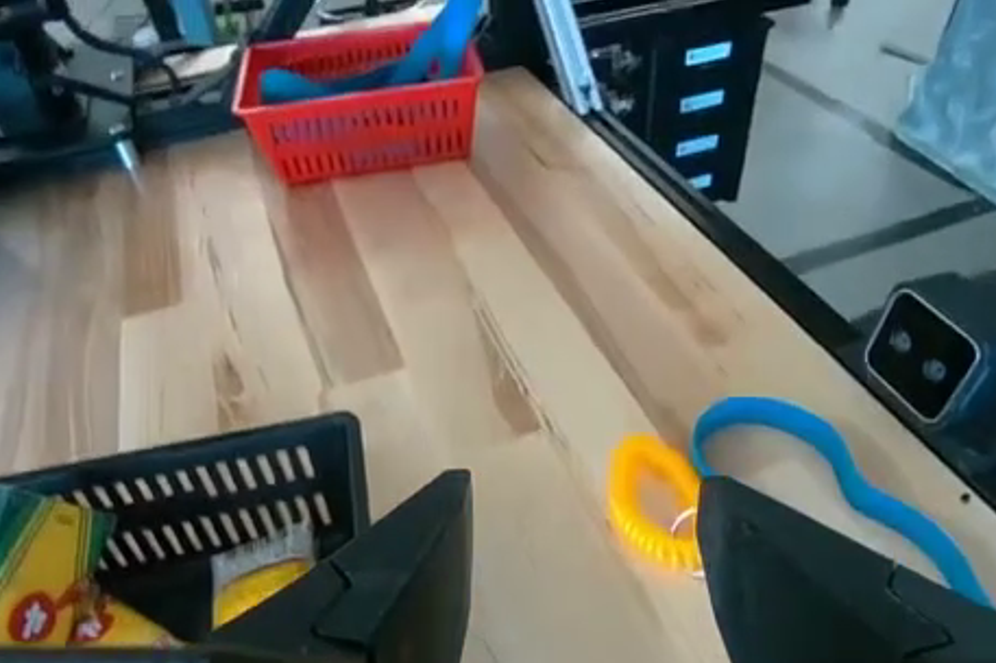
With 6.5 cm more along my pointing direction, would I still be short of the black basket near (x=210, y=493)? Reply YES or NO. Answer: YES.
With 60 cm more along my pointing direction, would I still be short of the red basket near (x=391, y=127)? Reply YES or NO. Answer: NO.
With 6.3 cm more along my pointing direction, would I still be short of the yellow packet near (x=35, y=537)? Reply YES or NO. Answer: YES.
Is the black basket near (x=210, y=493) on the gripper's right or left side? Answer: It's left for the black basket near (x=210, y=493).
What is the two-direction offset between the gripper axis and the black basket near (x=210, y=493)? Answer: To center the black basket near (x=210, y=493) on the tool axis, the gripper moves 120 mm to the left and 62 mm down.
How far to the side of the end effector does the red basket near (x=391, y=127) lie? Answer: Around 95 mm to the left.
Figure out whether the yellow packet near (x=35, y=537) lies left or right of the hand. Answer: The yellow packet near (x=35, y=537)? left.
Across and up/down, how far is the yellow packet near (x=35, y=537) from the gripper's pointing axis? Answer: The gripper should go 157 mm to the left and 57 mm down.
